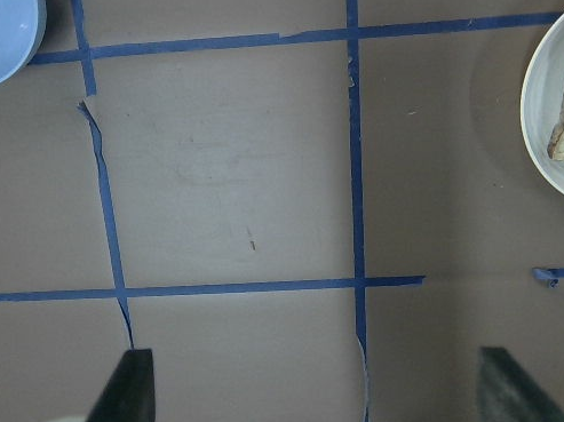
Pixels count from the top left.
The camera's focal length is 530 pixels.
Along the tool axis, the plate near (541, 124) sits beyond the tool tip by 31.3 centimetres.
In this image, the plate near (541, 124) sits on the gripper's right.
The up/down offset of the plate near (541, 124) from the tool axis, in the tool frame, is 6.4 centimetres up.
